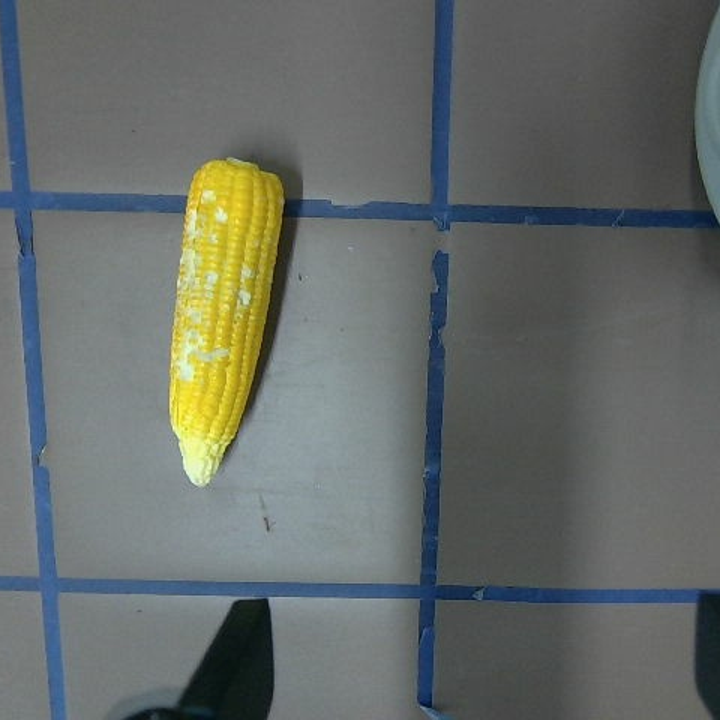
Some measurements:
- the corn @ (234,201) offset left or right of the gripper: 11 cm to the left
- fingertip approach offset of the corn: 20 cm
